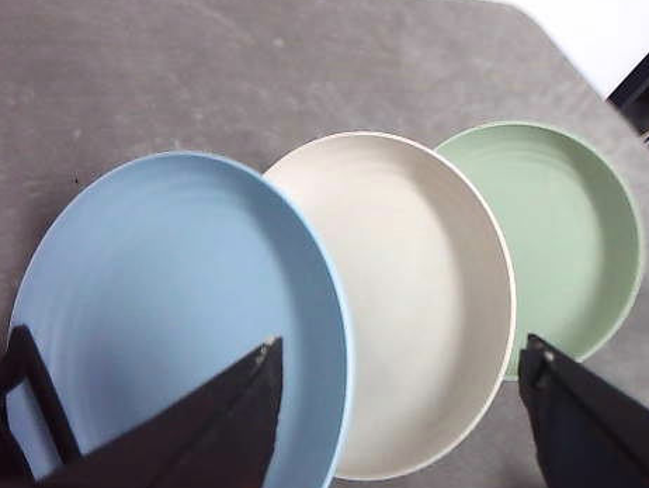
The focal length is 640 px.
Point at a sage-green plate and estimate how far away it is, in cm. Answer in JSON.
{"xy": [564, 207], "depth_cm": 50.7}
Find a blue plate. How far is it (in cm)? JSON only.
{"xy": [179, 262], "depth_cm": 32.9}
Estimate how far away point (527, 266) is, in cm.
50.5
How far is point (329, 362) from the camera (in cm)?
28.1
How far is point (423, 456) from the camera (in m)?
0.34
